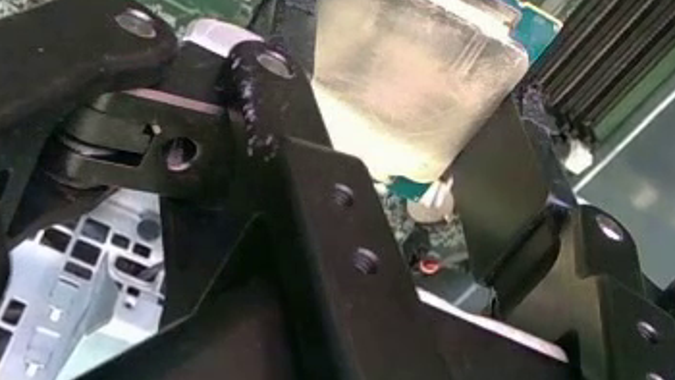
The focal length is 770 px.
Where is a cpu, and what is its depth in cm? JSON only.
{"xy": [419, 47], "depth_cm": 14.4}
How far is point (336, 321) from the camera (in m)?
0.069
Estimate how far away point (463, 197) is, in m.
0.151
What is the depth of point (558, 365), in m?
0.091
